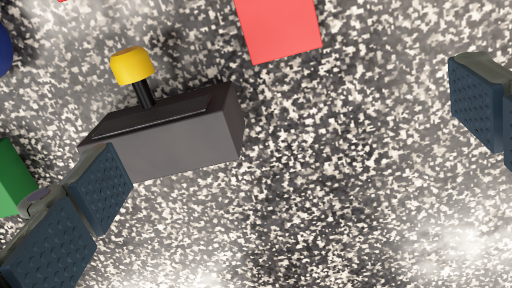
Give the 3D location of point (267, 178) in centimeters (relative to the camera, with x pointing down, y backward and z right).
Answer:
(3.9, -46.7, 1.3)

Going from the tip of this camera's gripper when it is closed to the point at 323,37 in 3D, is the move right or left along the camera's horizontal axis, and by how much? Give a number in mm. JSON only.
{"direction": "right", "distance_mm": 56}

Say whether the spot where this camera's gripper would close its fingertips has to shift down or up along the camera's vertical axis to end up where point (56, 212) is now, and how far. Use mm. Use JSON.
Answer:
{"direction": "down", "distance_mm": 29}

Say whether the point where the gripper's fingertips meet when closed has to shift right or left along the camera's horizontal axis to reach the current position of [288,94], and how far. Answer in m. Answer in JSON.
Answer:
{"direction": "right", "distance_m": 0.025}

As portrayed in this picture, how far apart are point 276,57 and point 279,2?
0.166 ft

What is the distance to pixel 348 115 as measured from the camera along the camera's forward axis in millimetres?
427

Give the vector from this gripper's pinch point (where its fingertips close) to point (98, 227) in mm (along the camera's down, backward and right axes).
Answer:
(38, 15, -68)

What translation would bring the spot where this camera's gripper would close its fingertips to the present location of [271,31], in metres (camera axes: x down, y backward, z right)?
(-0.099, -0.213, 0.006)

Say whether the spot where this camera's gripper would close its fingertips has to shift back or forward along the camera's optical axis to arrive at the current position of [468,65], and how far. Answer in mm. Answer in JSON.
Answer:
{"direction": "back", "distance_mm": 29}

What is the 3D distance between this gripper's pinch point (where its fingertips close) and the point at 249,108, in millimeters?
261

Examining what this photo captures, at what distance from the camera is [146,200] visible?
489 mm

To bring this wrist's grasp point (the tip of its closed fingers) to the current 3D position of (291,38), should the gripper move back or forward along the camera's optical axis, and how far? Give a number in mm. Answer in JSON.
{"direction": "forward", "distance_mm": 215}

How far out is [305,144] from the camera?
44.5 centimetres

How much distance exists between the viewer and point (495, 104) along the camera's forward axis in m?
0.125

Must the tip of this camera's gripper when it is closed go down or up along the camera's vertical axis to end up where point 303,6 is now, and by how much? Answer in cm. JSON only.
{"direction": "up", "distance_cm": 11.8}

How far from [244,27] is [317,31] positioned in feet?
0.223

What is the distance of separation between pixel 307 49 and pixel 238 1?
78 mm

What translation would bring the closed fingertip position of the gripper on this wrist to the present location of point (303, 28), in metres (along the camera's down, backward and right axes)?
(-0.101, -0.210, 0.036)

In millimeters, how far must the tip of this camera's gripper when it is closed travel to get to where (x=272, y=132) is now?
270

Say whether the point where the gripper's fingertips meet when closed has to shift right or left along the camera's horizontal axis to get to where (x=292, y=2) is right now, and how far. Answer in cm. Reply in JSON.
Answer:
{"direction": "right", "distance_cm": 2.5}
